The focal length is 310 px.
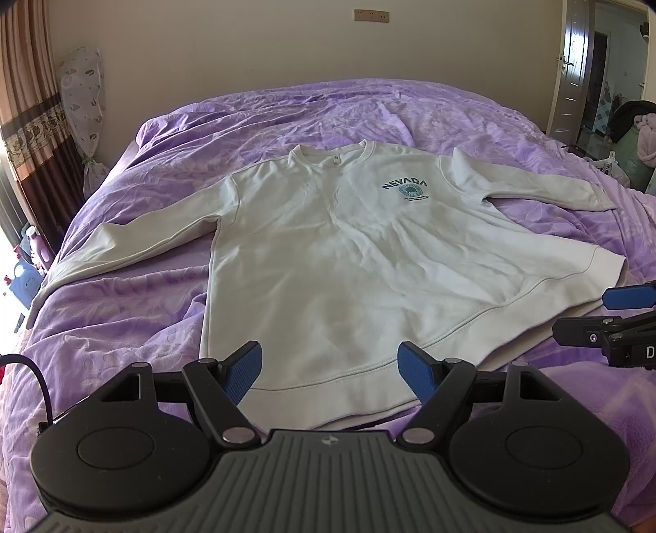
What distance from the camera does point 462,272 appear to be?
348 millimetres

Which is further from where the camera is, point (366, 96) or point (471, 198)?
point (366, 96)

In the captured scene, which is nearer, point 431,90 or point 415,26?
point 431,90

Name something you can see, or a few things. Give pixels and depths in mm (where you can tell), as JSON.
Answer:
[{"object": "brown curtain", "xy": [29, 135]}, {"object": "open door", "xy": [574, 70]}, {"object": "purple bedspread", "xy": [123, 328], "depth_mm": 299}, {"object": "cream long-sleeved sweatshirt", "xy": [349, 263], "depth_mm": 400}]

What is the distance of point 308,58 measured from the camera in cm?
166.4

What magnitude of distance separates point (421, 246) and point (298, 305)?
201 mm

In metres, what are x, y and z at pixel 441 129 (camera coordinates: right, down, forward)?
(0.332, -0.418, 0.778)

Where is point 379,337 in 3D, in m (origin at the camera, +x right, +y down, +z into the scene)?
(0.051, 0.063, 0.290)

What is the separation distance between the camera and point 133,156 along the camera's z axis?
98.7cm

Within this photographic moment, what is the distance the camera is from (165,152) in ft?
2.25

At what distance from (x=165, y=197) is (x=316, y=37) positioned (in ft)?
5.74

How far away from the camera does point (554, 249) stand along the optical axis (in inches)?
12.62

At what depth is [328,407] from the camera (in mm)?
221

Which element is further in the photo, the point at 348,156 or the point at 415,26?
the point at 415,26

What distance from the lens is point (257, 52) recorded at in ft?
5.09

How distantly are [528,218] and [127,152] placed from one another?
1483 millimetres

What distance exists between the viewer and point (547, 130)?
218.9 centimetres

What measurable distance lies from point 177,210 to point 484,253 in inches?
21.21
